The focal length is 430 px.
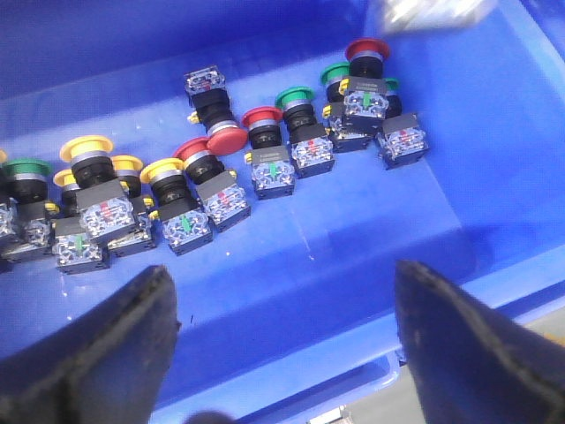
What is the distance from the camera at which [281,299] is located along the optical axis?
35.5 centimetres

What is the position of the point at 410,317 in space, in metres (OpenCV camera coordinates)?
(0.030, 0.029, 0.102)

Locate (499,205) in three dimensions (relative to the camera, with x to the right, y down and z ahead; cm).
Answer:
(16.2, 1.0, 32.6)

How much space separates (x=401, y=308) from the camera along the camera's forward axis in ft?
0.348

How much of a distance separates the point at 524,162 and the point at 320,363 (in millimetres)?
199

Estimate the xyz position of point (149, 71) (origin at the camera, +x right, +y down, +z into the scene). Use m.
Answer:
(-0.130, -0.118, 0.424)

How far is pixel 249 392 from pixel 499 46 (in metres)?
0.255

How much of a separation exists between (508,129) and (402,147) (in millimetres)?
96

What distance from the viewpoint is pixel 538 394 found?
0.200 ft

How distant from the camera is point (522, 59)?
268 millimetres

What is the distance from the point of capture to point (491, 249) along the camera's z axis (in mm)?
352

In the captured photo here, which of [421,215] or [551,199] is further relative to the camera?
[421,215]

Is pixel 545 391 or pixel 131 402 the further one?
pixel 131 402

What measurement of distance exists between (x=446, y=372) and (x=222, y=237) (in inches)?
11.62

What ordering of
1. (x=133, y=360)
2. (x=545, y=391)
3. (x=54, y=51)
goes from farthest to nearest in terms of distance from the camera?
(x=54, y=51)
(x=133, y=360)
(x=545, y=391)

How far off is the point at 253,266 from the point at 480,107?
0.699 feet

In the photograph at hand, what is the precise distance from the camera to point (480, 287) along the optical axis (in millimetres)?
204

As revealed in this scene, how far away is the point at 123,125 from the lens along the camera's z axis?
40.4 centimetres

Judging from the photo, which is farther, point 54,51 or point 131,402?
point 54,51

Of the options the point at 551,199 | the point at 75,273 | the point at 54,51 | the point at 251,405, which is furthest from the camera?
the point at 54,51

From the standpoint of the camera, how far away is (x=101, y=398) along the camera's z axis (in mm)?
75

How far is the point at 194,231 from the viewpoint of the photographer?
34.6 centimetres
